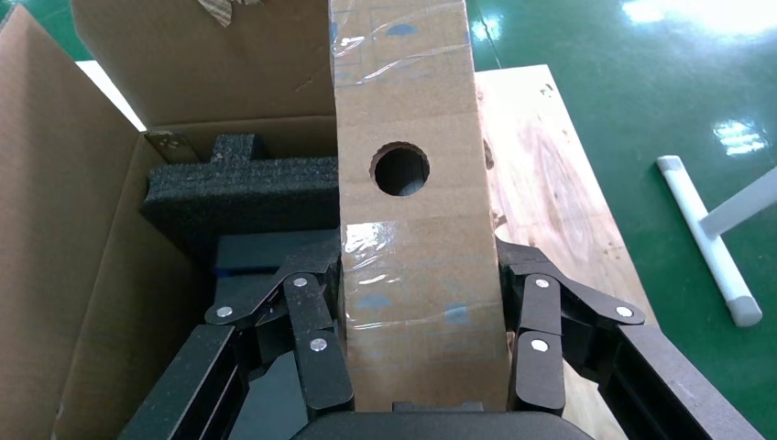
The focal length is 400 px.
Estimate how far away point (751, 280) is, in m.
1.09
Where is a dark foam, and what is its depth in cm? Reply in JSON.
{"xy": [246, 189], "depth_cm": 39.0}
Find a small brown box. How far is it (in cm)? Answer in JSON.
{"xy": [403, 229], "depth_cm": 12.9}
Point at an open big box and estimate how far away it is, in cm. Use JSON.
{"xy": [55, 276], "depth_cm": 29.4}
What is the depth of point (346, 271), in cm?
12.8
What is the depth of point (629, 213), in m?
1.19
